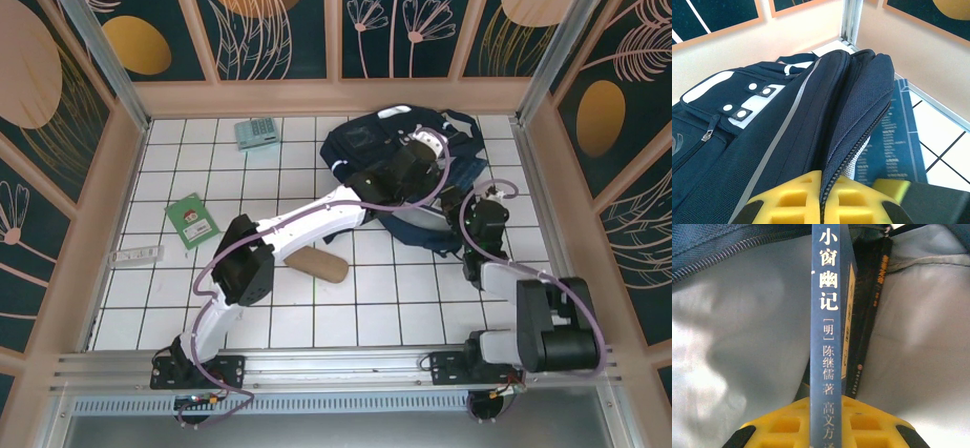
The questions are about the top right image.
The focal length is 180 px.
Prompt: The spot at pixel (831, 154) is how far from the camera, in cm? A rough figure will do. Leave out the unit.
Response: 8

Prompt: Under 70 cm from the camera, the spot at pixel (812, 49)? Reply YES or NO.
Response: YES

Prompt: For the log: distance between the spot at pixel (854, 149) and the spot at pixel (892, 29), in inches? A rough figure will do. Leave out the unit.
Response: 19

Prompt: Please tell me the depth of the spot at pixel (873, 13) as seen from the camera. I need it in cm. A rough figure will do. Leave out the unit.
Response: 50

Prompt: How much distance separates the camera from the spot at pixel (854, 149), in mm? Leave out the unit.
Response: 80

